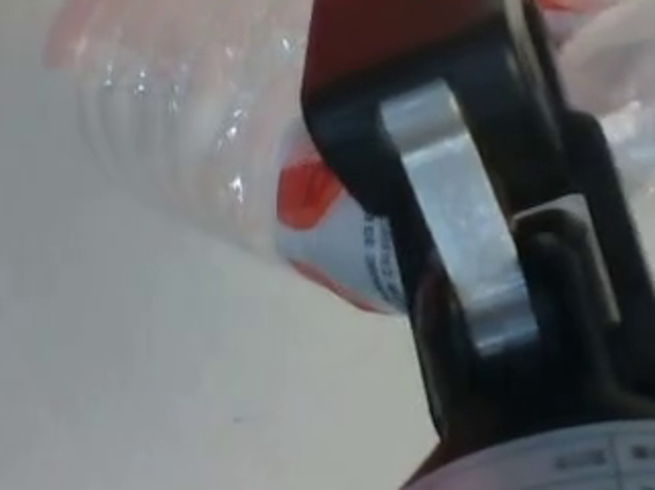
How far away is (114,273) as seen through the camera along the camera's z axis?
1.844 ft

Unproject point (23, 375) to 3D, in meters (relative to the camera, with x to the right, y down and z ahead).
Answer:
(-0.141, 0.061, 0.582)

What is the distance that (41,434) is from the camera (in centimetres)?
60.8

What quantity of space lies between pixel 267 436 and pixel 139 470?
0.07 m

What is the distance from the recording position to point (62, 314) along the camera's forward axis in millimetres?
566

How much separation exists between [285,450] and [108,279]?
0.16 m

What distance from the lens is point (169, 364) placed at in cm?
60.5

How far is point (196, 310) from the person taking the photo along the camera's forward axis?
59.0cm

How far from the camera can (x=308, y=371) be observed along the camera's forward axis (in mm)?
637

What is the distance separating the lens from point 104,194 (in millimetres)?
534

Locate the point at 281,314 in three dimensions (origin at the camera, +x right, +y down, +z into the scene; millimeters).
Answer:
(-22, 34, 607)

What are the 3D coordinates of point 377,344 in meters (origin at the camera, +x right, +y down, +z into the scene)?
(0.026, 0.052, 0.641)

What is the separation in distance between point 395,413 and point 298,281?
122mm

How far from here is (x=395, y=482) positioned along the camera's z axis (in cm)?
71.4

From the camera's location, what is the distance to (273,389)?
2.091ft
